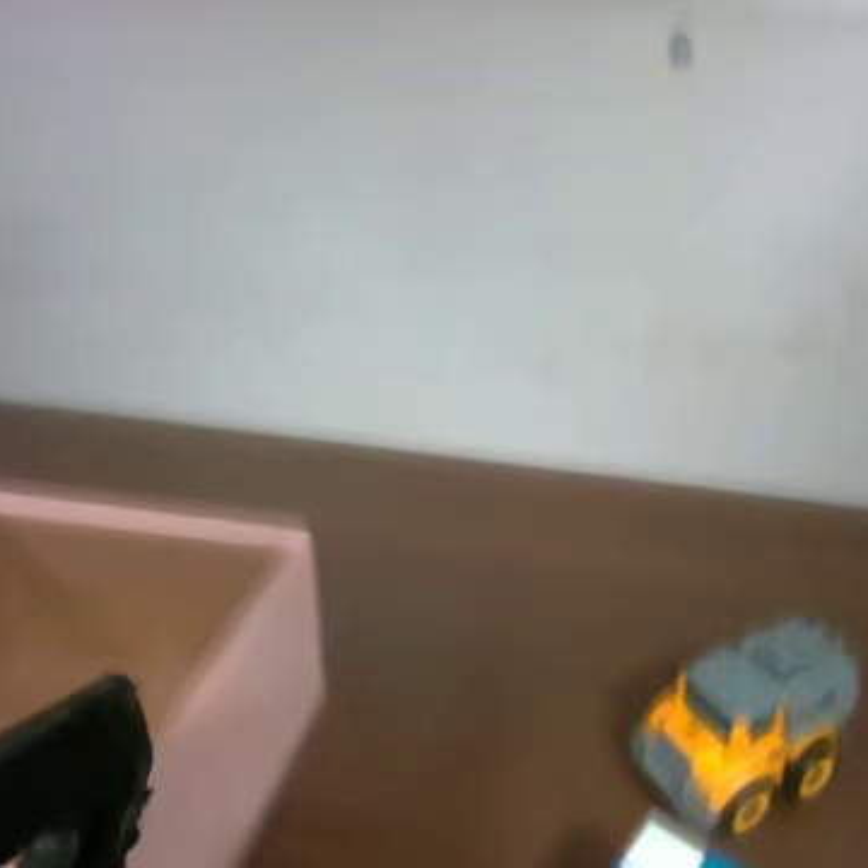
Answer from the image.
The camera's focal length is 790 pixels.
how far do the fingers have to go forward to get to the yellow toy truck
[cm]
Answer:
Approx. 17.8 cm.
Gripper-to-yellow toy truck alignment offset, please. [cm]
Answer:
Right by 9.0 cm / down by 18.5 cm.
